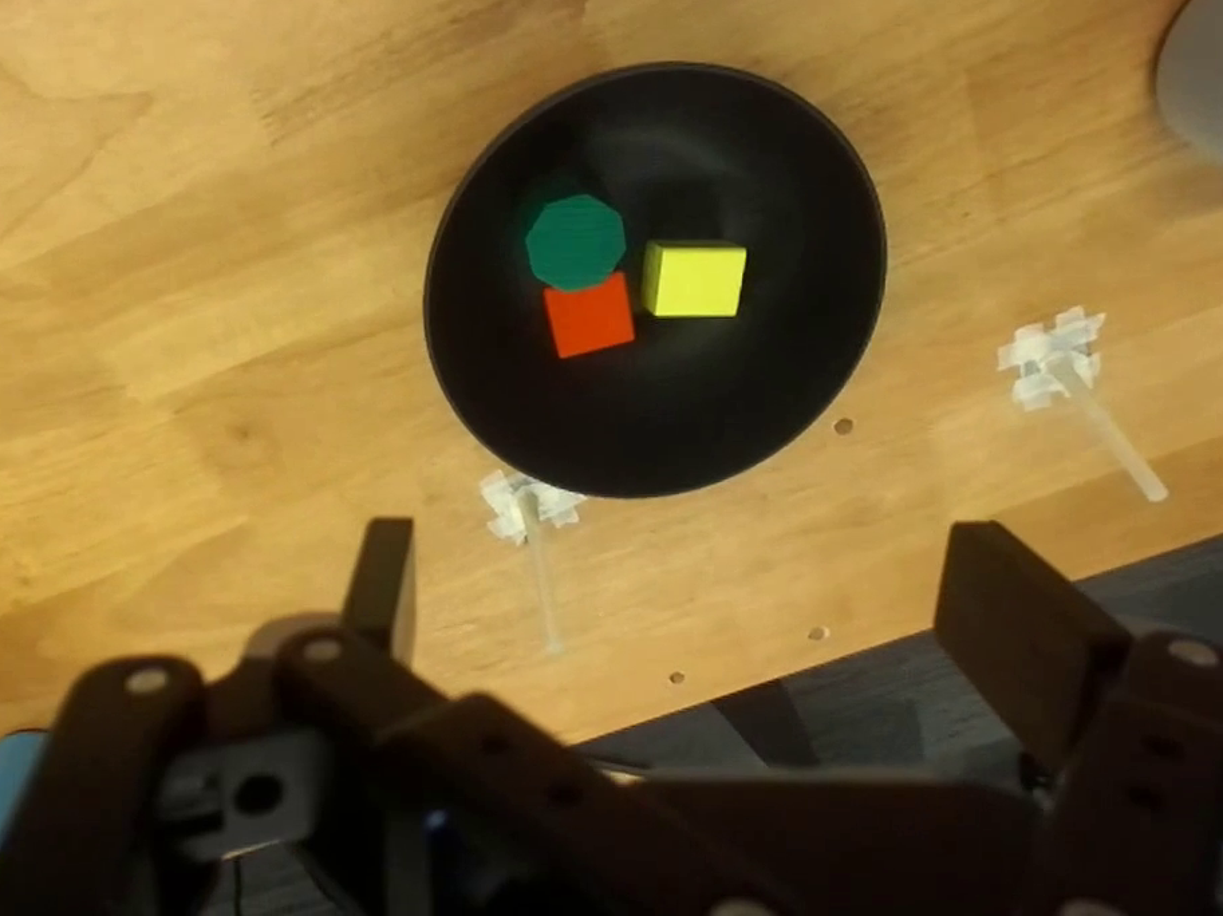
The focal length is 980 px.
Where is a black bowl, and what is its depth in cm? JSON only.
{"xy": [643, 418], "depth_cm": 43.2}
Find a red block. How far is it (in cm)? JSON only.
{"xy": [590, 318], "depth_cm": 40.3}
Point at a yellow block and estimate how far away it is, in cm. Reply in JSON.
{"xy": [691, 271], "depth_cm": 39.5}
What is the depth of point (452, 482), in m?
0.475
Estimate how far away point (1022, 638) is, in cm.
13.5
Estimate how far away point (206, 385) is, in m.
0.440
